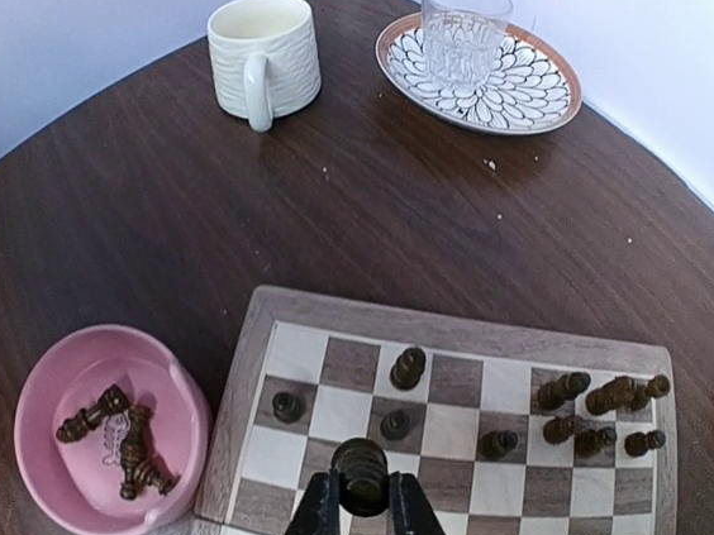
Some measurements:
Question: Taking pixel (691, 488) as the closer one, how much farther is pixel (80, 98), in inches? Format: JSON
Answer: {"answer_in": 8.6}

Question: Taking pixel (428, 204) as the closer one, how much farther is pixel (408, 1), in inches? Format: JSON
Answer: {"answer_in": 6.9}

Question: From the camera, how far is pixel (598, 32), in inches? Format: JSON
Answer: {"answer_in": 14.4}

